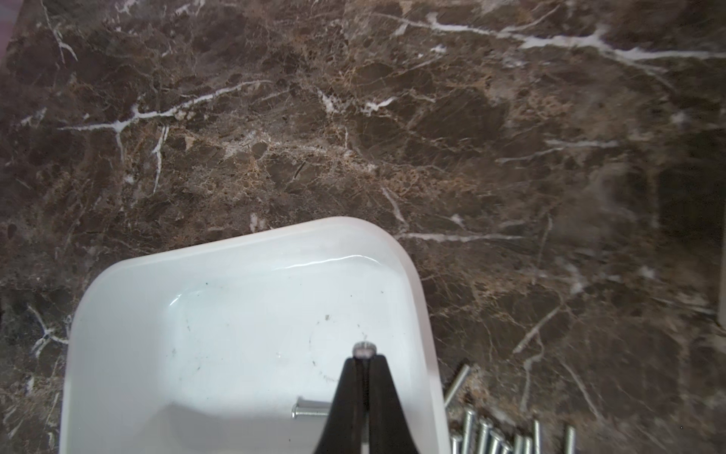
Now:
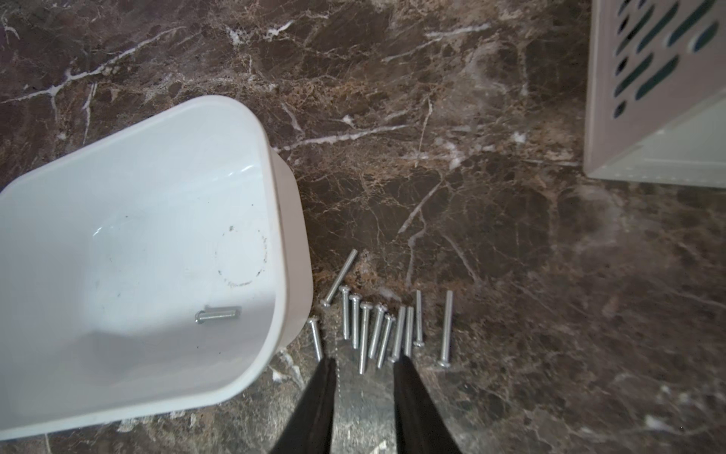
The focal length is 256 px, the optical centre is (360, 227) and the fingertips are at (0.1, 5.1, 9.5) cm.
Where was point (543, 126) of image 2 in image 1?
[675, 265]
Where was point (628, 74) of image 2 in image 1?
out of view
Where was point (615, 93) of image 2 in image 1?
out of view
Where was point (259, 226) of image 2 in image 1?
[359, 320]
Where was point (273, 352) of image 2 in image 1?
out of view
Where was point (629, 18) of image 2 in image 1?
out of view
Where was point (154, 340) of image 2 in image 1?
[240, 425]
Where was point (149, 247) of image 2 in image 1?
[233, 322]
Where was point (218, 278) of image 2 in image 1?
[313, 369]
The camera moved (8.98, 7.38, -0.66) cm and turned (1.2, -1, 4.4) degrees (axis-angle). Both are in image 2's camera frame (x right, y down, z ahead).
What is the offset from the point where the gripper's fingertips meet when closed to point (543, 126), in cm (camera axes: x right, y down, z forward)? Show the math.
In image 1: (675, 265)
Lens distortion: small
Without the rotation = (675, 265) rotated by (-1.2, 1, -4.4) degrees = (690, 246)
Parallax in x = 690 − 543 = 147 px
Pixels from centre = 690 − 360 = 330 px
Depth = (focal length × move right − pixels from centre × move ahead) / parallax = (256 × 8.98 − 330 × (-0.66)) / 147 = (2298.88 − (-217.8)) / 147 = 2516.68 / 147 = 17.1 cm
Right of the camera ≈ 12.3 cm
Down from the camera ≈ -6.3 cm
From the fingertips = (right, down, depth) − fingertips = (12.3, -6.3, 17.1) − (0.1, 5.1, 9.5) = (12.2, -11.4, 7.6) cm
Between the fingers? no
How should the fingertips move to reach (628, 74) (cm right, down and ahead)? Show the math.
In image 1: out of view, so can't triangulate
Depth ≈ 13.5 cm
Right of the camera ≈ 14.2 cm
Down from the camera ≈ -7.6 cm
From the fingertips = (right, down, depth) − fingertips = (14.2, -7.6, 13.5) − (0.1, 5.1, 9.5) = (14.1, -12.7, 4.0) cm
Between the fingers? no
